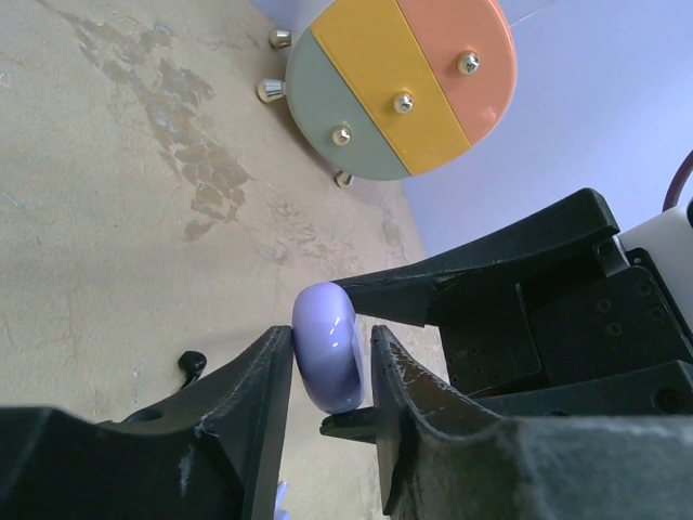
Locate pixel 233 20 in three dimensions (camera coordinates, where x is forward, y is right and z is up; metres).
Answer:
(0.475, -0.135, 0.277)

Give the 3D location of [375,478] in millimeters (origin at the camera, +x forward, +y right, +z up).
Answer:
(406, 22, -208)

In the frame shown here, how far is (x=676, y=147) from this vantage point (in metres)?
0.664

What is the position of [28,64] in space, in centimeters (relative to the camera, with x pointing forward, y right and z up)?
(24.3, -18.8, 11.6)

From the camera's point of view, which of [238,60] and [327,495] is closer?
[327,495]

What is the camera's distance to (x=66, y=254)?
224mm

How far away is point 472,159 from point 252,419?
0.796 metres

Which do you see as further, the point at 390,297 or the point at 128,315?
the point at 128,315

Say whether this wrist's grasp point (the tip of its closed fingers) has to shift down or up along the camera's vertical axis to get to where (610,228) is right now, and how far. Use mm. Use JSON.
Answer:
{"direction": "up", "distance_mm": 38}

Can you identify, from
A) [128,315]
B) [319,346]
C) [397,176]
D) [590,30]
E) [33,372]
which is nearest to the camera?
[319,346]

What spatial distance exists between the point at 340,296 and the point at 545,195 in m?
0.700

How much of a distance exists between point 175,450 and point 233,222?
323 mm

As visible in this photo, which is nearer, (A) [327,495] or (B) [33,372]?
(B) [33,372]

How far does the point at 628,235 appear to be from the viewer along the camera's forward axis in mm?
174

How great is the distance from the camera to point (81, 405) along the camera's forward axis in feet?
0.674

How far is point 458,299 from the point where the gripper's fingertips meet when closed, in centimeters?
7.2

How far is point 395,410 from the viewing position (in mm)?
80

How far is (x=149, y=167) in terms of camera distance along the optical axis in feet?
0.969

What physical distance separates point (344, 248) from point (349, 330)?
38.0 centimetres

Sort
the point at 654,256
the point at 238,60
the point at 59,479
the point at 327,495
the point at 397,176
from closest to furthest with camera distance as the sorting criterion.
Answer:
the point at 59,479, the point at 654,256, the point at 327,495, the point at 238,60, the point at 397,176

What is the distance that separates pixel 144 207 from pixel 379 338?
219 mm

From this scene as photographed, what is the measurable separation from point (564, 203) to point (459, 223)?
2.142 ft

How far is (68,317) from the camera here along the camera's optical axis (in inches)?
8.43

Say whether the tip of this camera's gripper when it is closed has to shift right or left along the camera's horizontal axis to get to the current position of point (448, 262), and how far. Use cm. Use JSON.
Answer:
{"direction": "right", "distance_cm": 4.9}

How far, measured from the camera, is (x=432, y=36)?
0.398 m

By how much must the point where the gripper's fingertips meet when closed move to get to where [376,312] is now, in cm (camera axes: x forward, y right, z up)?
(4.5, 1.9, 0.3)

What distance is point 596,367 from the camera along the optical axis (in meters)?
0.157
